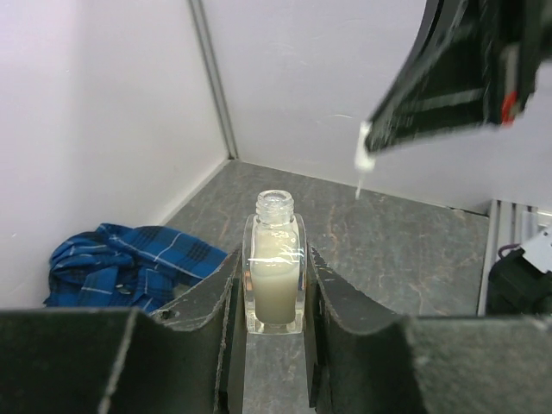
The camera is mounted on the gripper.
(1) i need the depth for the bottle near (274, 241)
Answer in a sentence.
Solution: The bottle near (274, 241) has a depth from the camera of 10.9 cm.
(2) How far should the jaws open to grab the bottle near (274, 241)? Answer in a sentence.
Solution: Width-wise, the bottle near (274, 241) comes in at 2.0 cm.
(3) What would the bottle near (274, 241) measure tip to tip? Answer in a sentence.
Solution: From one end to the other, the bottle near (274, 241) is roughly 4.8 cm.
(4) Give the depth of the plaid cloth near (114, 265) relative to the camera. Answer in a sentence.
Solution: From the viewpoint of this photo, the plaid cloth near (114, 265) is 63.1 cm away.
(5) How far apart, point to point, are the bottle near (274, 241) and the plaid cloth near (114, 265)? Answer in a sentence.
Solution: The bottle near (274, 241) and the plaid cloth near (114, 265) are 61.6 cm apart.
